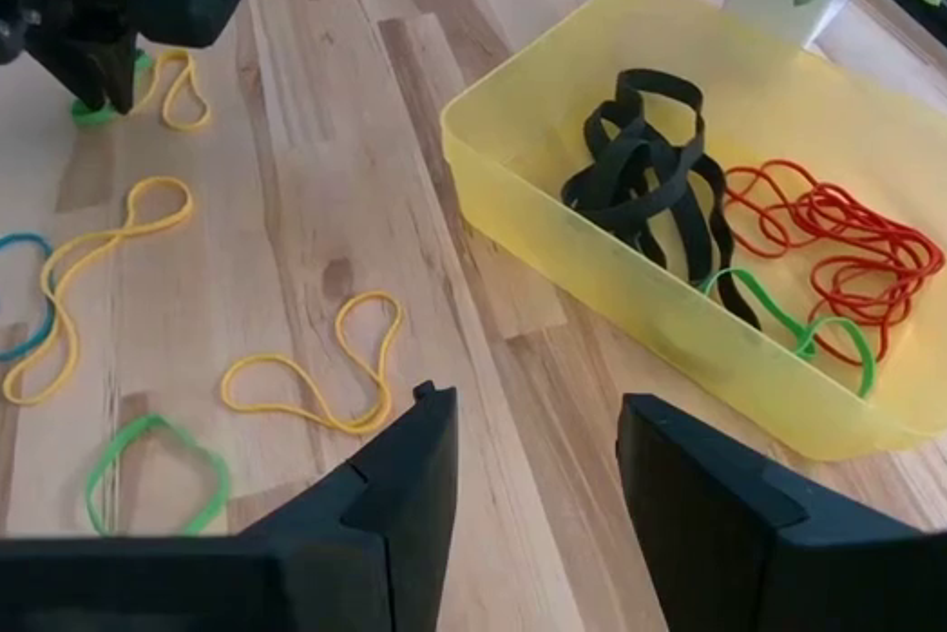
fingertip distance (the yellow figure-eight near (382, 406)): 18.4 cm.
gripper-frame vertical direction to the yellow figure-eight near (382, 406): Down.
